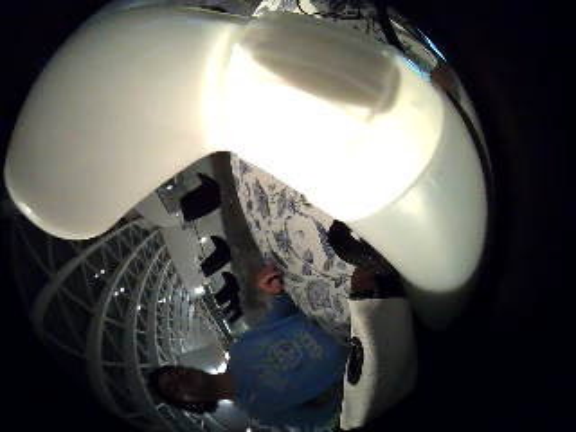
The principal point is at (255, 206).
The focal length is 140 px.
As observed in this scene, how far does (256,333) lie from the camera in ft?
1.42

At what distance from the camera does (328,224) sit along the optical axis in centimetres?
22.2

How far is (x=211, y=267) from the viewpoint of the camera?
2.84m

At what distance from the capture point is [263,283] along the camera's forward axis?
38.6 cm

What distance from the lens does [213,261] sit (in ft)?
9.55

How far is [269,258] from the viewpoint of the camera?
46.5cm
